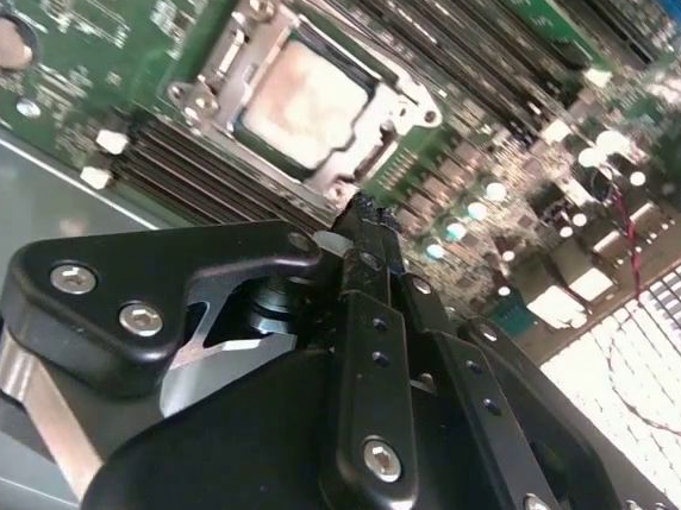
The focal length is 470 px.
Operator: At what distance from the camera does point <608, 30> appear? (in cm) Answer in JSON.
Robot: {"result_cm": 17.8}
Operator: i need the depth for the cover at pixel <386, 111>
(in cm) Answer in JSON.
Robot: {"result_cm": 19.7}
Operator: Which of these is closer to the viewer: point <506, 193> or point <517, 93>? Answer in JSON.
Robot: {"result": "point <517, 93>"}
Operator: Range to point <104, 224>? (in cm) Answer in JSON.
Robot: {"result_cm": 21.5}
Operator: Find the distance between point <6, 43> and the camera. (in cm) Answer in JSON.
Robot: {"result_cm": 18.7}
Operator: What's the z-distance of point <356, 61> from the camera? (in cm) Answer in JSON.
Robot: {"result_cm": 19.0}
